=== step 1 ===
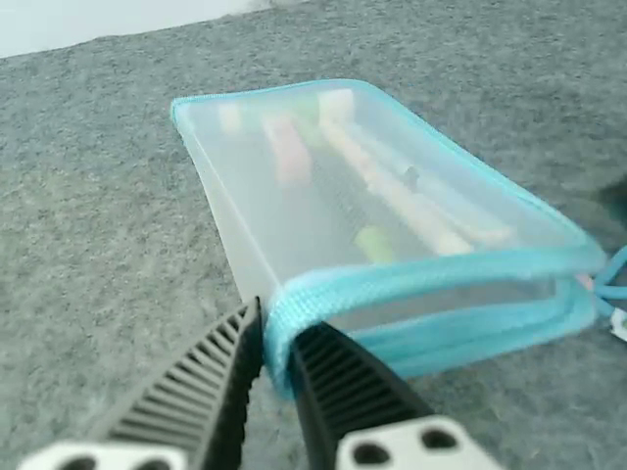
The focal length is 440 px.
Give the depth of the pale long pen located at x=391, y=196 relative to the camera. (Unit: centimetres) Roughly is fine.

20

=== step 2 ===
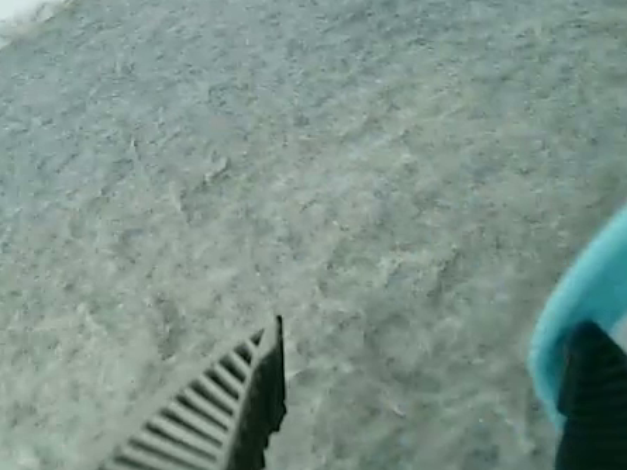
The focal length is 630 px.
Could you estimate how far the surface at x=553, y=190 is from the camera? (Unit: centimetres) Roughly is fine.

23

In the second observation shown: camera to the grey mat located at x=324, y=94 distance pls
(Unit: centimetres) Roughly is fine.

30

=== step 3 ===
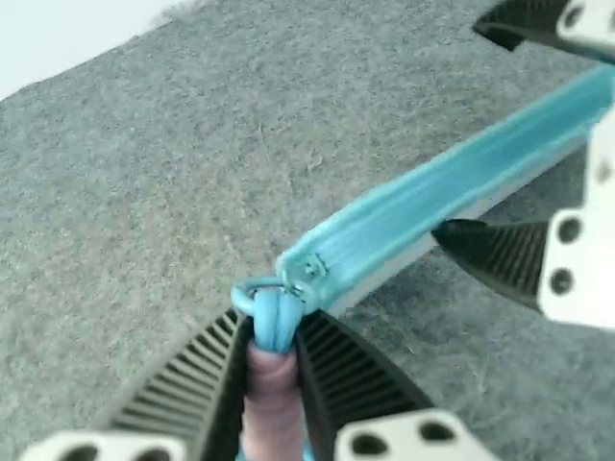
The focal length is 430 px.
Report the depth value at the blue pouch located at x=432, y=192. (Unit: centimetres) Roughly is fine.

15

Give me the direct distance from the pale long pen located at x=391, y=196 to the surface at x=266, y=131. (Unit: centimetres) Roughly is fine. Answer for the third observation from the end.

9

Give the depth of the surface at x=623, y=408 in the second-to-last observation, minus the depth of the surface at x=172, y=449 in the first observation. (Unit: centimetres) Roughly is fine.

2

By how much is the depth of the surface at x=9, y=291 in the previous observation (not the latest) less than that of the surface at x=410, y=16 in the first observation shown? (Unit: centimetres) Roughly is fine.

9

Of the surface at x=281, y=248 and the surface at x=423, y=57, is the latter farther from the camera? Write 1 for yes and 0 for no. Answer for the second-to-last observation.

1

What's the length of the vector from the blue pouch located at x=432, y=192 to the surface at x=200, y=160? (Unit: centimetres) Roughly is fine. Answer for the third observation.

23

